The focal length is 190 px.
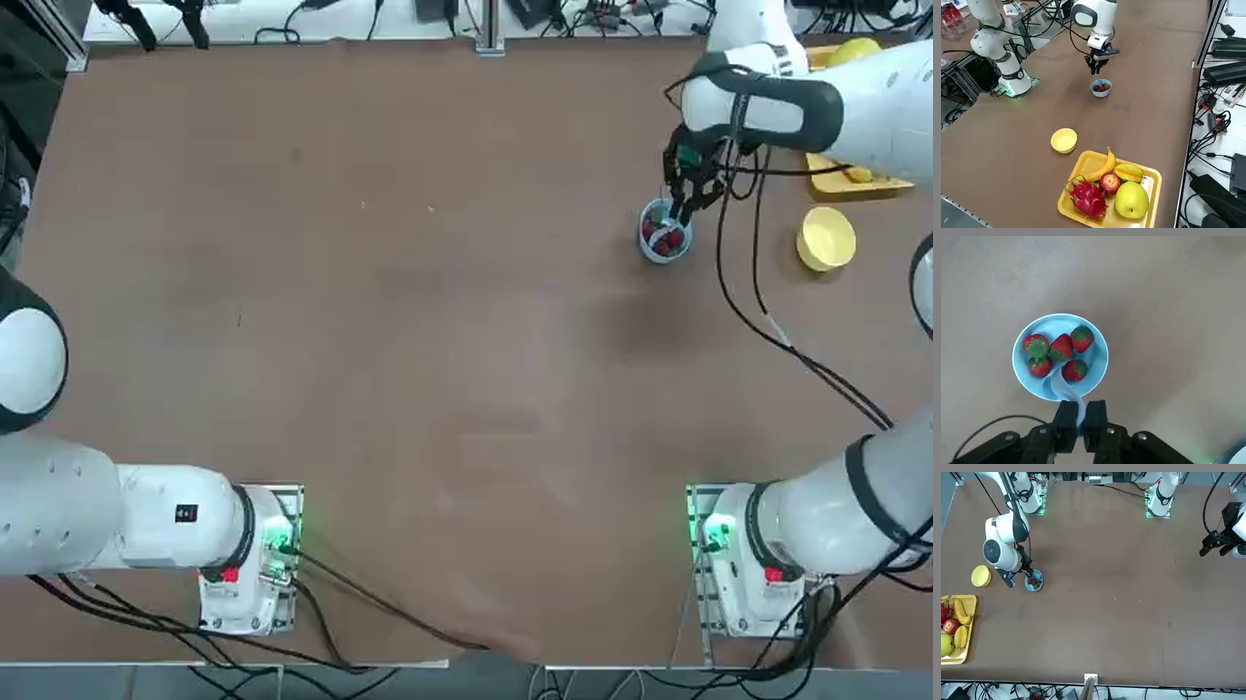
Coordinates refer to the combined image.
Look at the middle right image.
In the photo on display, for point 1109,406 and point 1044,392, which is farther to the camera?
point 1109,406

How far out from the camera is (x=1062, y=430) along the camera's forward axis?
4.21 inches

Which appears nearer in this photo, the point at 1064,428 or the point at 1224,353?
the point at 1064,428

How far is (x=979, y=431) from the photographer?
28.9 cm

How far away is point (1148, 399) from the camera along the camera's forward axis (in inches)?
13.24

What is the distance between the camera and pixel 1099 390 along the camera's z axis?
1.016 feet

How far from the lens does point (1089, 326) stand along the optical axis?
9.24 inches

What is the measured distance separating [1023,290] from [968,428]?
0.23m

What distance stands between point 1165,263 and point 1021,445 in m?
0.29

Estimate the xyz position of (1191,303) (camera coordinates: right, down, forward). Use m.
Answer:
(0.156, -0.079, 0.297)

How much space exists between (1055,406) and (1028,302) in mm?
168

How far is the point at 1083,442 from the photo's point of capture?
1.107ft

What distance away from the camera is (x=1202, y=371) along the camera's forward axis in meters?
0.34

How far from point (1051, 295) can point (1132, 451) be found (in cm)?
21.8

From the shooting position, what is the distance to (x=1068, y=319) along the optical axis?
24.4 cm

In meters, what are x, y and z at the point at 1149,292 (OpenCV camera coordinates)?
(0.083, -0.091, 0.278)
